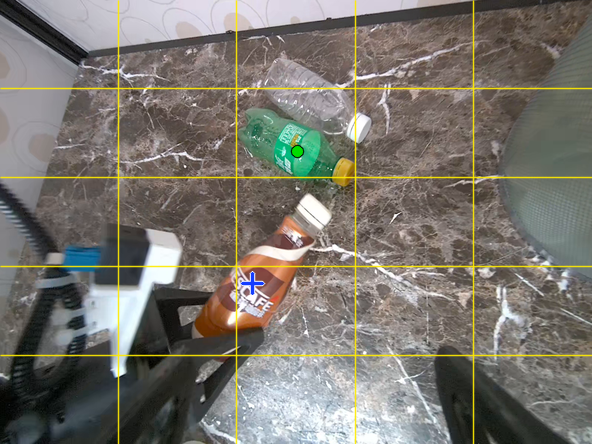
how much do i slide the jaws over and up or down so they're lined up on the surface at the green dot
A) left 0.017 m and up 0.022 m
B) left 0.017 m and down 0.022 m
A
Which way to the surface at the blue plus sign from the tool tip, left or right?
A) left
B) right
A
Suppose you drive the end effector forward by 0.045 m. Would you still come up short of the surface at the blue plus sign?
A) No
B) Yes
B
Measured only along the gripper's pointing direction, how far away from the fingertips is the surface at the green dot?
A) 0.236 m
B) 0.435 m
A
